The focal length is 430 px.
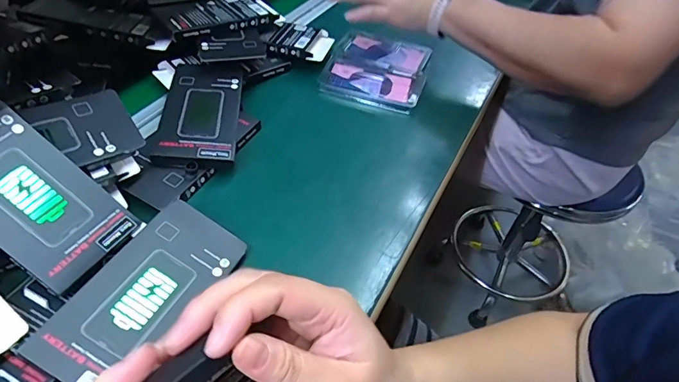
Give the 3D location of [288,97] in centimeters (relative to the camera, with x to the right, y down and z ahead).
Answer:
(-6.3, -11.6, 53.4)

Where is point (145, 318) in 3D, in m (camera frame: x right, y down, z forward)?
(-0.139, 0.092, 0.309)

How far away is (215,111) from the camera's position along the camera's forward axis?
1.504 feet

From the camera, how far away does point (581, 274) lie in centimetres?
112.4

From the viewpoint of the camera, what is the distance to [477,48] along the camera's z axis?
53.5cm

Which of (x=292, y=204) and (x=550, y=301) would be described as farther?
(x=550, y=301)

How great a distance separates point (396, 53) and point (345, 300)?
464mm

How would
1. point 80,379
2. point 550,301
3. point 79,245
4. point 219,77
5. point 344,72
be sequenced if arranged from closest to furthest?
point 80,379
point 79,245
point 219,77
point 344,72
point 550,301

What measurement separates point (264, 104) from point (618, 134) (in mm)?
549

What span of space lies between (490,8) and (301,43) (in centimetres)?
23.8

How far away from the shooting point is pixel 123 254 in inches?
13.19

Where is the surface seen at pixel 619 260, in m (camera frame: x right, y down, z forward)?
(0.665, 0.165, 1.022)

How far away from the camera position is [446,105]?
1.971ft

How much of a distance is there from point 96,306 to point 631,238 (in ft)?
3.426

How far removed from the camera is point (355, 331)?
0.707 feet

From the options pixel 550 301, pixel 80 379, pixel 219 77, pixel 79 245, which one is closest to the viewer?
pixel 80 379

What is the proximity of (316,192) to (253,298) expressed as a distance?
10.06 inches

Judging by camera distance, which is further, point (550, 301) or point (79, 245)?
point (550, 301)

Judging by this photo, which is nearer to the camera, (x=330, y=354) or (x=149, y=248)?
(x=330, y=354)

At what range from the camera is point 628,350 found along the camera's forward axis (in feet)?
0.943

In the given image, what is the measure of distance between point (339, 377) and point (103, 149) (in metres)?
0.290

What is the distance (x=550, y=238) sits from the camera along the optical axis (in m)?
1.175

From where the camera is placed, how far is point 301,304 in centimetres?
20.2
